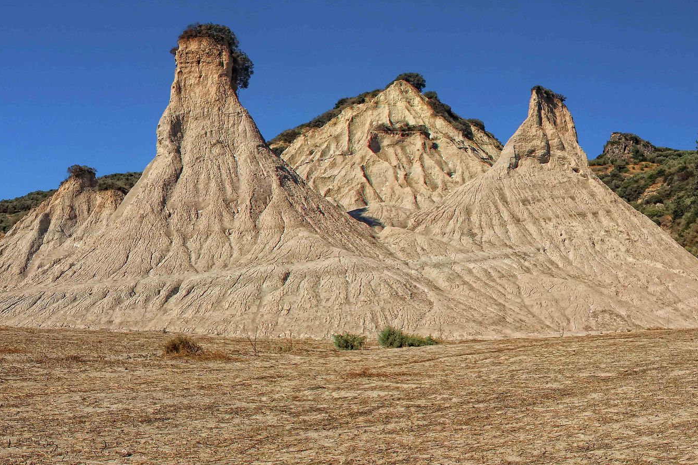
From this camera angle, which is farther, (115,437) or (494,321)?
(494,321)

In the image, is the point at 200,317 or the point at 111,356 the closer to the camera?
the point at 111,356

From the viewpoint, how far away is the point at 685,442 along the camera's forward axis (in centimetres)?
788

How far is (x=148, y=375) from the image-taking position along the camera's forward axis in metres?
14.1

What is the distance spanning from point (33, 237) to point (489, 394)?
121 feet

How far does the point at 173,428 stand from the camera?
9534 mm

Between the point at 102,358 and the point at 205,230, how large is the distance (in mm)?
19713

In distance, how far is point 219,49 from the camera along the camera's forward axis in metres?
43.8

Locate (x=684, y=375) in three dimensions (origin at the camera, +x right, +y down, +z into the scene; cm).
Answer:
(567, 242, 1188)

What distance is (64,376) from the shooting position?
13753mm

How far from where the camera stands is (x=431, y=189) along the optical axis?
53.6 meters

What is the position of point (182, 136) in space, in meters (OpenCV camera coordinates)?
(-9.75, -5.60, 41.12)

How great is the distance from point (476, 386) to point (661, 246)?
28.7 meters

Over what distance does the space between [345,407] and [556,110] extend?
135 ft

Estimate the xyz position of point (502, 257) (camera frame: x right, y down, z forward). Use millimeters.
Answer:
(7920, 1294, 36239)

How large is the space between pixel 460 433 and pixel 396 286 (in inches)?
880

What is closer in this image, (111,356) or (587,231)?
(111,356)

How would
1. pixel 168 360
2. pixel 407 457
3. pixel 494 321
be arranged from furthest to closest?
1. pixel 494 321
2. pixel 168 360
3. pixel 407 457

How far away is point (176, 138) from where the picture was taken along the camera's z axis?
4075 centimetres

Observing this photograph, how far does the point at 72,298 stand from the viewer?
1221 inches

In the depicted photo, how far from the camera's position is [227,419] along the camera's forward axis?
33.1ft

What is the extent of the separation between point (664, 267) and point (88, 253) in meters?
29.0

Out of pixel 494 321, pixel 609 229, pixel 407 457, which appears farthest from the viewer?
pixel 609 229
